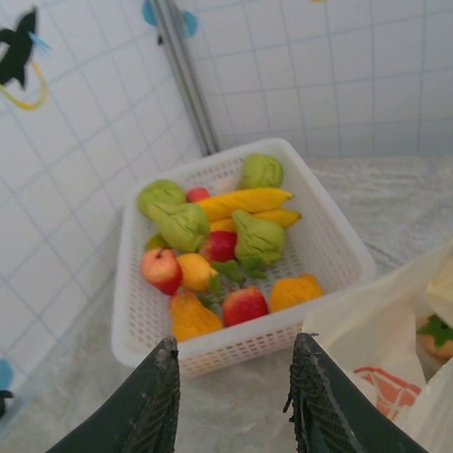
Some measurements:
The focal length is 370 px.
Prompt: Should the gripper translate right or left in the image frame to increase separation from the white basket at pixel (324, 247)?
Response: left

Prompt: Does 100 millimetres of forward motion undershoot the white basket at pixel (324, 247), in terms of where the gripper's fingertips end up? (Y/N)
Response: Y

